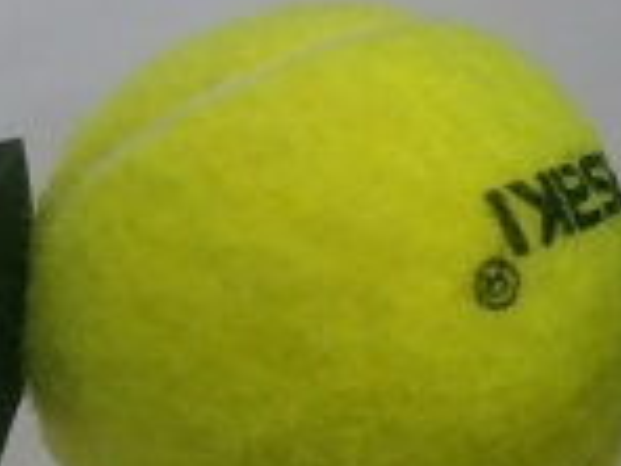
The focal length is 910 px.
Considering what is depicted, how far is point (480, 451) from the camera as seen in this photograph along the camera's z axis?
85 millimetres

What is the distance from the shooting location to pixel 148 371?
88mm

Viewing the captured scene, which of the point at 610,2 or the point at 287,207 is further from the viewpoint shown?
the point at 610,2

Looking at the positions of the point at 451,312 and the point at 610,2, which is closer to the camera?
the point at 451,312

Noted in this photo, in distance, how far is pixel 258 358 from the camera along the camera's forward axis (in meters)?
0.084

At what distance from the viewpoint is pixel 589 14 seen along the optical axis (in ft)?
0.923

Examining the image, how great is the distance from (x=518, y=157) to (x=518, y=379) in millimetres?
22

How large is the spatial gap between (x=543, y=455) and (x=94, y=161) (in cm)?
5.5

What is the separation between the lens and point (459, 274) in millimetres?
85

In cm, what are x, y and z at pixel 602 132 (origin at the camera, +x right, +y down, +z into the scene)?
(8.1, -2.8, 25.8)

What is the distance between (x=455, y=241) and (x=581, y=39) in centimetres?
20.9

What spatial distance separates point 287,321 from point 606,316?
1.31 inches

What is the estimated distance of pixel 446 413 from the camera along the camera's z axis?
0.083m

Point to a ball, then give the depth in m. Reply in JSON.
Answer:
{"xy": [337, 321], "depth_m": 0.083}

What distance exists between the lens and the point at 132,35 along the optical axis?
0.788 ft

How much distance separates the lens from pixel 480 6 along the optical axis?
0.895 feet

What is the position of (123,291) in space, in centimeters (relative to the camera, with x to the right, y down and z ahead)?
(-1.9, 0.6, 9.0)
